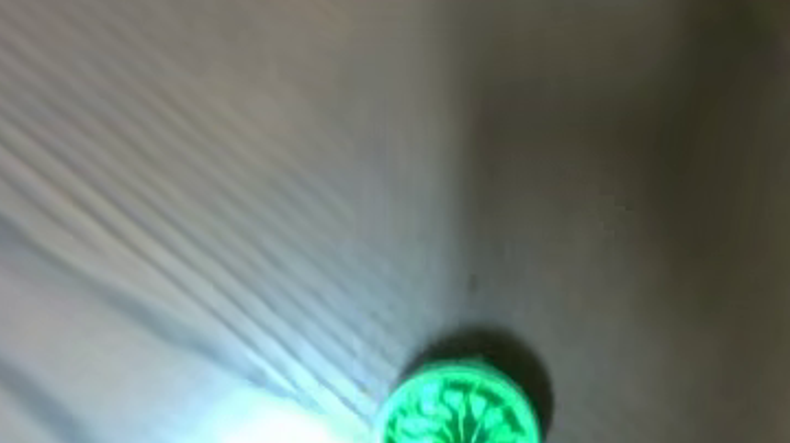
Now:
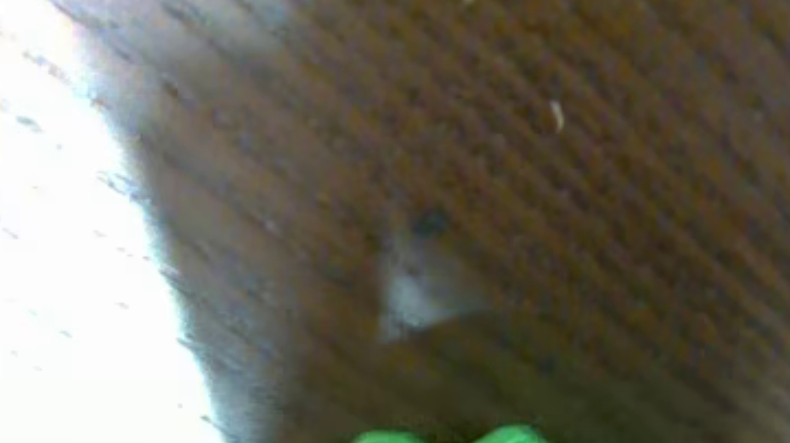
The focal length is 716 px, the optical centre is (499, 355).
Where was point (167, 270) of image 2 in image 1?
[388, 303]
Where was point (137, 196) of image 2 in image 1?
[384, 279]
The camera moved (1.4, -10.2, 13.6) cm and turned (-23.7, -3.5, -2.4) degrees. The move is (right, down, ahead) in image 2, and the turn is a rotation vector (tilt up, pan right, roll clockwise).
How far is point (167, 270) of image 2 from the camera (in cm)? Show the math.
Same point in image 1: (388, 303)
Lens distortion: small
With the camera's turn undone = (388, 303) rotated by (23.7, 3.5, 2.4) degrees = (431, -26)
Shift in y = -26 − 270 = -296 px
Pixels from centre = -26 − 355 = -381 px
Depth = (focal length × move down − pixels from centre × move ahead) / shift = (716 × (-10.2) − (-381) × 13.6) / (-296) = (-7303.2 − (-5181.6)) / (-296) = -2121.6 / (-296) = 7.2 cm
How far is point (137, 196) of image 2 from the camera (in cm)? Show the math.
Same point in image 1: (384, 279)
Lens distortion: small
With the camera's turn undone = (384, 279) rotated by (23.7, 3.5, 2.4) degrees = (426, -57)
Shift in x = 426 − 137 = 289 px
Pixels from centre = 426 − 499 = -73 px
Depth = (focal length × move right − pixels from centre × move ahead) / shift = (716 × 1.4 − (-73) × 13.6) / 289 = (1002.4 − (-992.8)) / 289 = 1995.2 / 289 = 6.9 cm
